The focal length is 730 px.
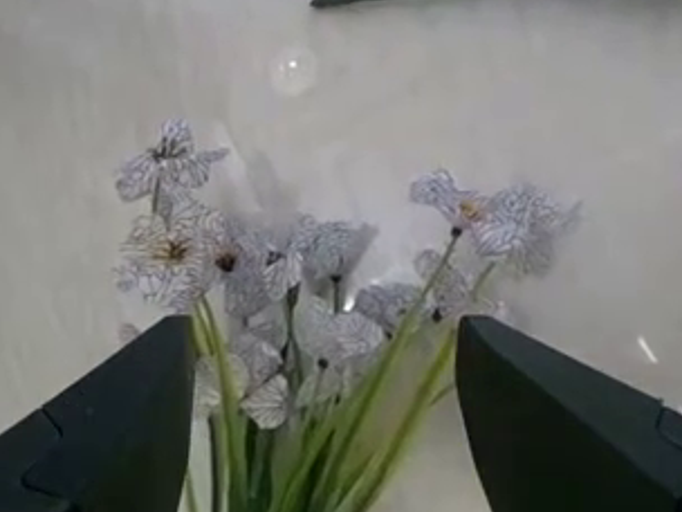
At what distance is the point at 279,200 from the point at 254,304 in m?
0.040

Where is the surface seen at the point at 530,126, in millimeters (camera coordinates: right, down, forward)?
(63, -44, 252)

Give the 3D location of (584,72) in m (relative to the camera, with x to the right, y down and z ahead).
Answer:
(0.081, -0.061, 0.250)

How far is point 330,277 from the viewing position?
0.848 feet

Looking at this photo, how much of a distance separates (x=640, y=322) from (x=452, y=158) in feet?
0.260

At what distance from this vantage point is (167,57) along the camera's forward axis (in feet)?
0.944

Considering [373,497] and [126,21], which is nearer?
[373,497]

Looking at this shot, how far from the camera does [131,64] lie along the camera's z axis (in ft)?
0.956

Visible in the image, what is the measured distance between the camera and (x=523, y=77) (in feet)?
0.834

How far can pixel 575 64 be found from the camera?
251 millimetres

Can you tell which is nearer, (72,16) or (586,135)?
(586,135)

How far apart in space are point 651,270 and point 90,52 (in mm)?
228

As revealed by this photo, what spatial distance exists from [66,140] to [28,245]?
0.046 m

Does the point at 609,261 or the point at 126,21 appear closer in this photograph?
the point at 609,261

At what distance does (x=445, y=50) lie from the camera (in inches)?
10.31

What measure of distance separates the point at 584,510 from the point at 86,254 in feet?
0.797

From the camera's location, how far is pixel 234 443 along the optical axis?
23.4 centimetres

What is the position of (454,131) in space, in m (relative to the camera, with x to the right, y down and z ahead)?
(0.039, -0.043, 0.257)

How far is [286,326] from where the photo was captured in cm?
24.7

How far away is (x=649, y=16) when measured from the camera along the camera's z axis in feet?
0.812

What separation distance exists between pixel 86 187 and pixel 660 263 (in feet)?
0.693
